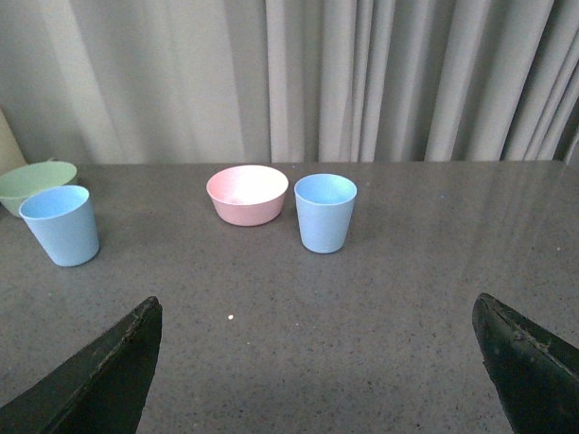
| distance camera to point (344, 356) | 35.9 centimeters |
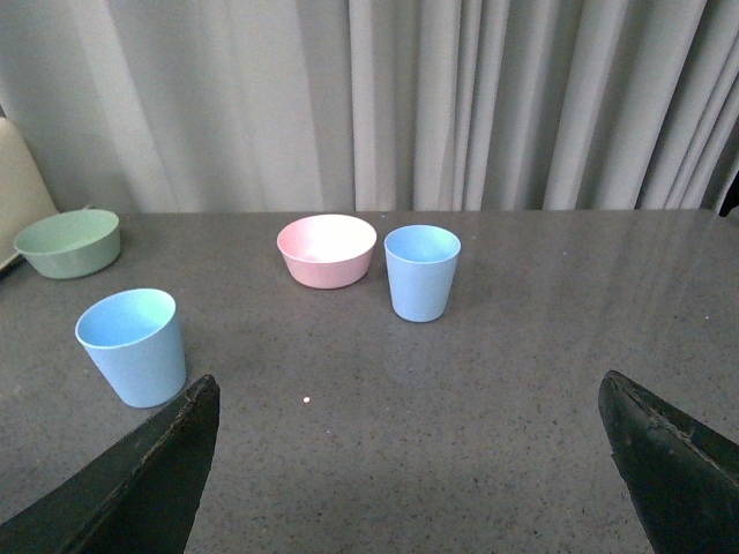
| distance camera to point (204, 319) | 50.0 centimeters |
